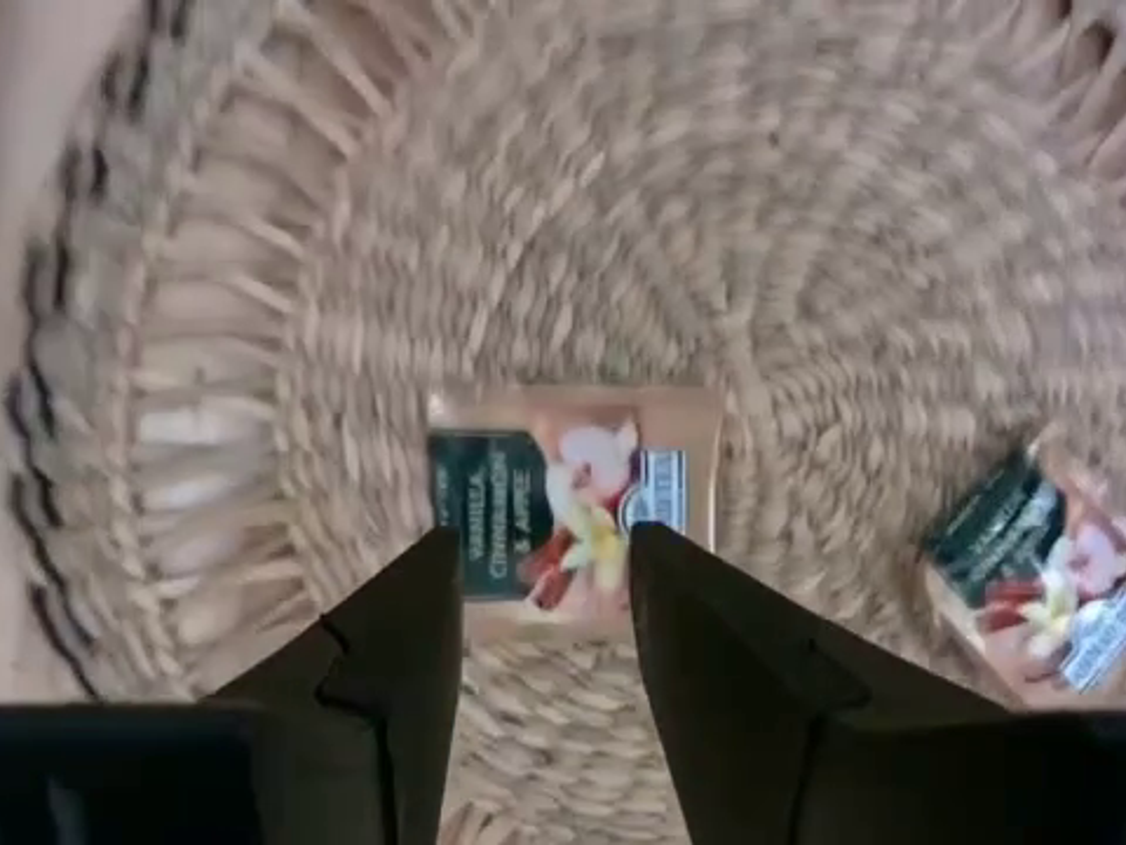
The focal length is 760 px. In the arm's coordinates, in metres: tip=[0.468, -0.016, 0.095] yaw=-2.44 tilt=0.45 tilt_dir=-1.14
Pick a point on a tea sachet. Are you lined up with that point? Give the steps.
Tea sachet: pixel (566, 498)
Where the gripper would land: (482, 536)
Gap right in the picture ≈ 0.022 m
Gap up in the picture ≈ 0.009 m
Picture right, in the arm's axes = (cos(yaw), sin(yaw)) = (cos(-2.44), sin(-2.44)) = (-0.764, -0.645)
Picture up, in the arm's axes = (-sin(yaw), cos(yaw)) = (0.645, -0.764)
Move = gap right · picture right + gap up · picture up = 0.022 · (-0.764, -0.645) + 0.009 · (0.645, -0.764) = (-0.011, -0.021) m
Goal = tip + move = (0.468, -0.016) + (-0.011, -0.021) = (0.457, -0.037) m
Length of the move = √((-0.011)² + (-0.021)²) = 0.024 m
Lined up (within 0.02 m)? 0.024 ≥ 0.02, so no
